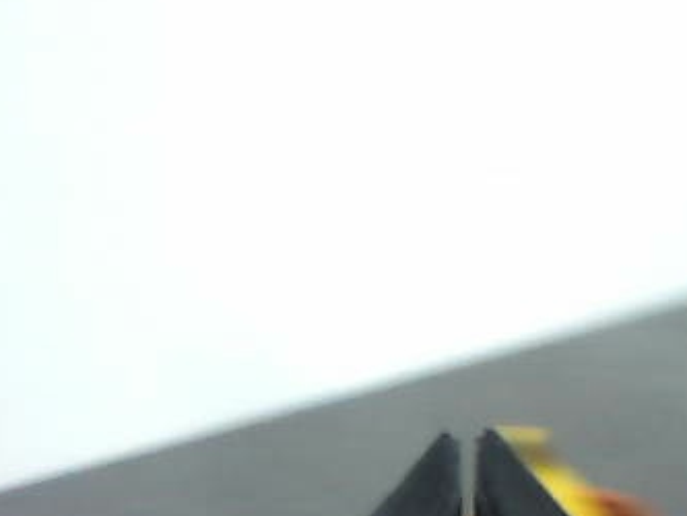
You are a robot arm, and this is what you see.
Of the two, pixel 582,308 and pixel 337,1, the one nearest the camera is pixel 337,1.
Pixel 296,34 is at a depth of 69.9 cm.
Pixel 131,42 appears at a camera distance of 67.6 cm.
The camera's distance to pixel 296,23 comes out to 69.7 cm.
From where the picture was taken, pixel 496,73 is about 74.4 cm away.
